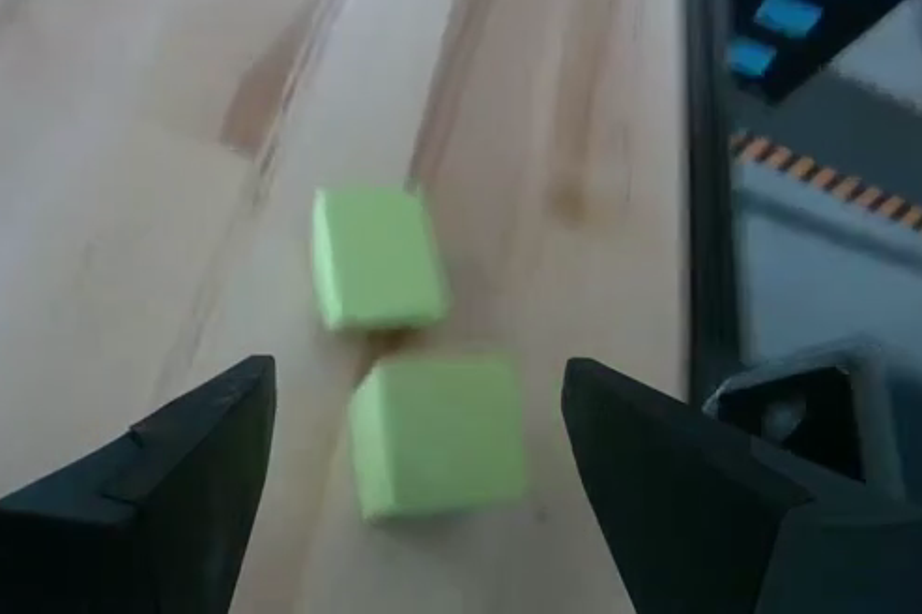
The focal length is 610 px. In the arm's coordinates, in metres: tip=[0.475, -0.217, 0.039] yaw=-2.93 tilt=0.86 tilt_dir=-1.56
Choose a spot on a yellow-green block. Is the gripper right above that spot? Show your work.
Yellow-green block: pixel (436, 405)
Spot straight below the gripper: (406, 415)
Error right in the picture ≈ 0.006 m
Error up in the picture ≈ 0.003 m
Picture right, in the arm's axes = (cos(yaw), sin(yaw)) = (cos(-2.93), sin(-2.93)) = (-0.978, -0.210)
Picture up, in the arm's axes = (-sin(yaw), cos(yaw)) = (0.210, -0.978)
Move = error right × picture right + error up × picture up = 0.006 × (-0.978, -0.210) + 0.003 × (0.210, -0.978) = (-0.005, -0.004) m
Target = tip + move = (0.475, -0.217) + (-0.005, -0.004) = (0.470, -0.221) m
Length of the move = √((-0.005)² + (-0.004)²) = 0.006 m
Lined up (within 0.02 m)? 0.006 < 0.02, so yes
